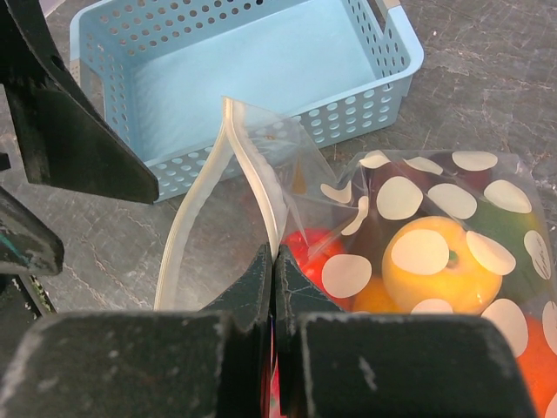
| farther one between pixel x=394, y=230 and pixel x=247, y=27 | pixel x=247, y=27 |
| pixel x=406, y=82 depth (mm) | 251 |
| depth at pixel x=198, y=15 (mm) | 378 |
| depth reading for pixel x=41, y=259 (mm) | 107 |
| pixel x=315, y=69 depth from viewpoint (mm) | 360 |
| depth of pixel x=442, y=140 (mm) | 309 |
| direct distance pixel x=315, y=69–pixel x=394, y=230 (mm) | 231 |
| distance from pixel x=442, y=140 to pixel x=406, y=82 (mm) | 85 |
